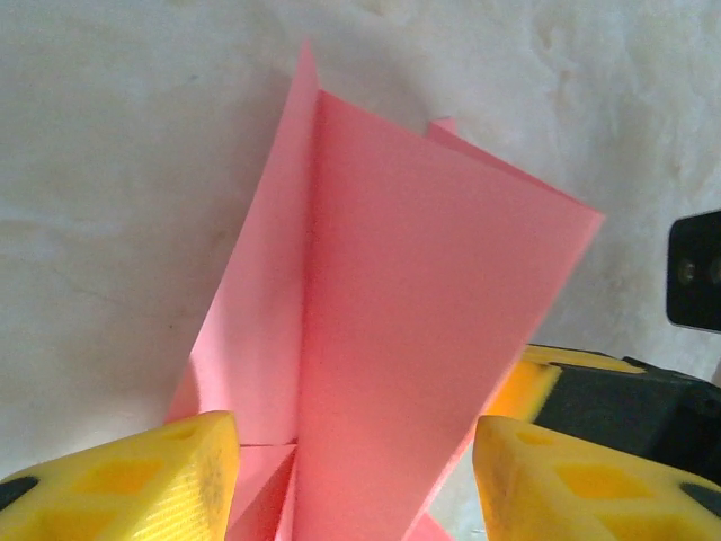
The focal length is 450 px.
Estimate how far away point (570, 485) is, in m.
0.071
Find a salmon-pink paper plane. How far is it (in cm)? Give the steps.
Position in the image: (399, 264)
Opposite edges: (225, 272), (488, 398)
Size in the image = √((488 - 225)² + (398 - 272)²) = 292 px
Real size ≈ 7.1 cm
Depth = focal length × real size / size in the image = 450 × 7.1 / 292 = 10.9 cm
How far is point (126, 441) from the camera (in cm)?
7.6
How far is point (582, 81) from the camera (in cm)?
19.3
